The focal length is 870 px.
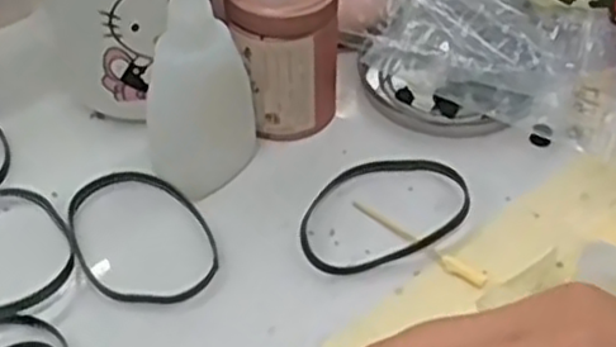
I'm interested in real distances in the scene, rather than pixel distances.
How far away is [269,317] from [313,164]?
0.256 feet

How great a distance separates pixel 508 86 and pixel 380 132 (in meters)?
0.06

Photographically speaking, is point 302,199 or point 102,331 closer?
point 102,331

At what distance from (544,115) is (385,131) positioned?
0.213 ft

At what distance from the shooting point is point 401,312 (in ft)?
0.99

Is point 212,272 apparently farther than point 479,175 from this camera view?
No

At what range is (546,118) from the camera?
1.171ft

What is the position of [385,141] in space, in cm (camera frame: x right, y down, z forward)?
(3.2, -1.3, 36.2)

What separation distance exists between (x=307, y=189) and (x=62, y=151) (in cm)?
10.3

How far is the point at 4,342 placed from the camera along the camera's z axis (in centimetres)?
28.7

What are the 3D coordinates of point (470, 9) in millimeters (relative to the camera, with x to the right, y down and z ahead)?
(70, -70, 371)

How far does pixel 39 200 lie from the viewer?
0.34m

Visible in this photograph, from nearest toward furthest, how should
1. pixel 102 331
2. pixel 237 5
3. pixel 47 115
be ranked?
1. pixel 102 331
2. pixel 237 5
3. pixel 47 115

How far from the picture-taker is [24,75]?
1.287ft

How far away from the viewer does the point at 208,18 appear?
1.005 ft

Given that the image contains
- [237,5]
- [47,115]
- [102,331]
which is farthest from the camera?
[47,115]

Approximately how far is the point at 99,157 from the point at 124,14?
0.06 metres

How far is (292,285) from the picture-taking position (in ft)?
1.01

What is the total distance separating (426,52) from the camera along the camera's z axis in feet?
1.21

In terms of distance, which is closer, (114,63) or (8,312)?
(8,312)

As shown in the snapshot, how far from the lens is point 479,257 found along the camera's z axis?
1.048 feet

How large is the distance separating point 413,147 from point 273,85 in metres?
0.06

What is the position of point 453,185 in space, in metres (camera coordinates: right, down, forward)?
(0.057, 0.005, 0.343)
